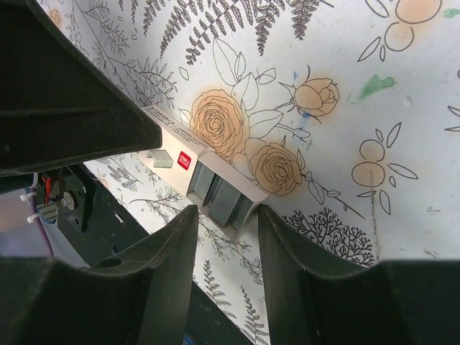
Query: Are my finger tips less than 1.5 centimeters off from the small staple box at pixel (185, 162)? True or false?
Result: False
